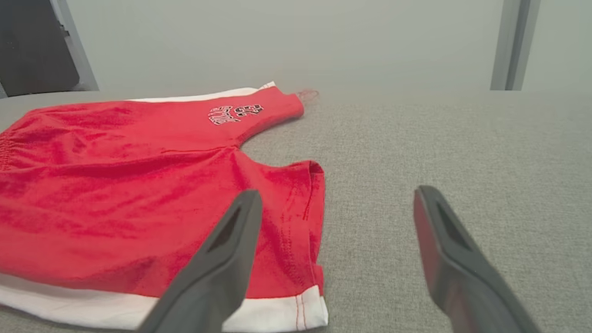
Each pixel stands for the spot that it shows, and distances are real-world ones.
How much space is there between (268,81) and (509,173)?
0.67 meters

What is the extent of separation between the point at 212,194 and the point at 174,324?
254 mm

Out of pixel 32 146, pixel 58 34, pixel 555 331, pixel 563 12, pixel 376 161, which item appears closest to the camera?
pixel 555 331

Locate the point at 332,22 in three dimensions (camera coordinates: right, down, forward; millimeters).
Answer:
(75, -302, 792)

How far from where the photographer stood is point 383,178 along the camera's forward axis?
1.030 ft

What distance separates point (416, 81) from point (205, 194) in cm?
63.1

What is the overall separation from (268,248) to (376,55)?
0.65 m

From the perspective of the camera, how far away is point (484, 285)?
0.07 metres

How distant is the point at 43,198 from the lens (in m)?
0.32

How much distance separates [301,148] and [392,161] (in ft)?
0.29

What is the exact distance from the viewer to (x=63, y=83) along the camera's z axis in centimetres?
193.7

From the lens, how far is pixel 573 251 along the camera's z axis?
0.23 m

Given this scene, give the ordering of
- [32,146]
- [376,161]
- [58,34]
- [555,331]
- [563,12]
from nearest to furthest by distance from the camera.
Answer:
[555,331], [376,161], [32,146], [563,12], [58,34]

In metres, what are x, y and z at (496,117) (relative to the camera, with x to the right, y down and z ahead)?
(0.224, -0.055, 0.405)

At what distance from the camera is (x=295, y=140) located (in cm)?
38.6

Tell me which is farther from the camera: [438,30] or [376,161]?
[438,30]

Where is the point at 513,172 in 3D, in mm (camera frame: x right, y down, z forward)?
(185, 5, 308)

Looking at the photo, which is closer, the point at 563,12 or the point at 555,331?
the point at 555,331

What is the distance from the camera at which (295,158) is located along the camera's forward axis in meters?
0.35

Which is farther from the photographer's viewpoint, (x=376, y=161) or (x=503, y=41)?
(x=503, y=41)

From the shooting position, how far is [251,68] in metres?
0.90

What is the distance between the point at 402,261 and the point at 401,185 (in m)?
0.08

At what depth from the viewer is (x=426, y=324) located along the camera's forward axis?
20.8cm
